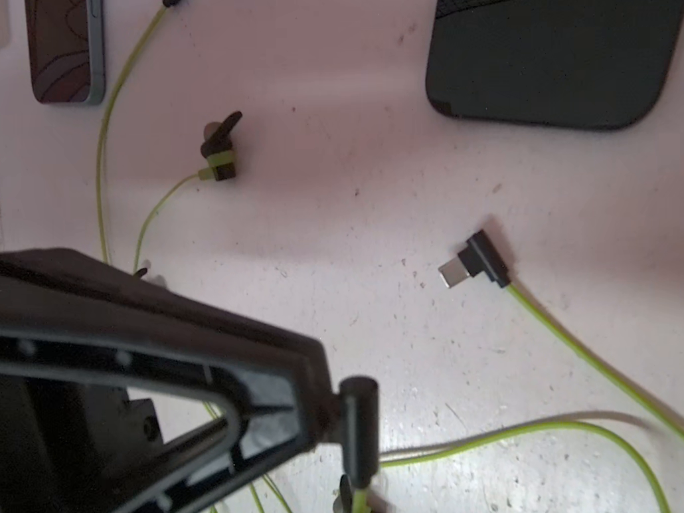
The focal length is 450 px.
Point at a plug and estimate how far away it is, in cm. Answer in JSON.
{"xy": [477, 260], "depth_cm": 15.9}
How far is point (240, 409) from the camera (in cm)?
8.2
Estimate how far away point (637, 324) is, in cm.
14.1
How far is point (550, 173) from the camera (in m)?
0.148
